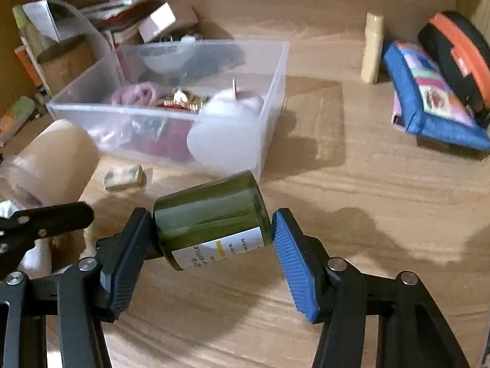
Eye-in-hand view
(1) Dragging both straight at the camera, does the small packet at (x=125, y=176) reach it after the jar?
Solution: Yes.
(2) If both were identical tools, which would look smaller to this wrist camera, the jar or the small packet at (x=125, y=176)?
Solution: The small packet.
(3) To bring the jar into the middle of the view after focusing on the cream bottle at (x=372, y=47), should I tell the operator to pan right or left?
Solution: Left.
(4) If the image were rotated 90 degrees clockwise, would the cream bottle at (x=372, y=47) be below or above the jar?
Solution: Below.
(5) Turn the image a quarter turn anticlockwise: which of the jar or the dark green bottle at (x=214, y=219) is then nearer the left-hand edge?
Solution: The jar.
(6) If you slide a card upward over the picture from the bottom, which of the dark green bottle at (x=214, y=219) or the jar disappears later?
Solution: The jar.
